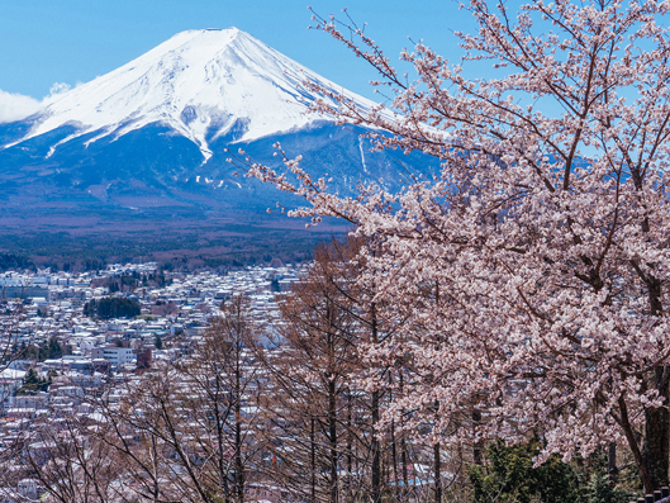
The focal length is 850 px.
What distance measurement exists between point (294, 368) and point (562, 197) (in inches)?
480

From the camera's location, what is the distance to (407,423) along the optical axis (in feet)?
35.3

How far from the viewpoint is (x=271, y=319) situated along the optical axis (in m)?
22.1

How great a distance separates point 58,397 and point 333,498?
8.32 m

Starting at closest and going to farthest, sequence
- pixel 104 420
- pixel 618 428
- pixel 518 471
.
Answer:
pixel 618 428
pixel 518 471
pixel 104 420

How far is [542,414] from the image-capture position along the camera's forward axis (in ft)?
28.8

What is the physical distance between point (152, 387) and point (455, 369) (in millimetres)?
12140

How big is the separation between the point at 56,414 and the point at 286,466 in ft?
19.6

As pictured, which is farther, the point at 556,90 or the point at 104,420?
the point at 104,420

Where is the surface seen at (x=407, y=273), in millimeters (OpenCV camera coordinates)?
(881, 260, 10221)

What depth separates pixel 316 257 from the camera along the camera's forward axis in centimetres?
2050

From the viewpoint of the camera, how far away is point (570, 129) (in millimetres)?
9186

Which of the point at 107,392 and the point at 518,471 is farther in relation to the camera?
the point at 107,392

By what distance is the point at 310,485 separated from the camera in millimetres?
19470

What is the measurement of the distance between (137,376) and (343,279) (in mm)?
7358

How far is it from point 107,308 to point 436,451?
167ft

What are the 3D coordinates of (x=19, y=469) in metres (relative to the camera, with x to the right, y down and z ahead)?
(-6.08, 4.24, 17.22)

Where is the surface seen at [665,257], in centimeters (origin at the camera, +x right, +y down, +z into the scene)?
(332, 6, 826)

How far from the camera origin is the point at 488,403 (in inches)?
396

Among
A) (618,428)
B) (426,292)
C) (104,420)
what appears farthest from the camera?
(104,420)

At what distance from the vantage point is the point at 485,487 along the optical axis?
15464 mm

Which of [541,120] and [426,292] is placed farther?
[426,292]

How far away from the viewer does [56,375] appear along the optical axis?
21.9 meters
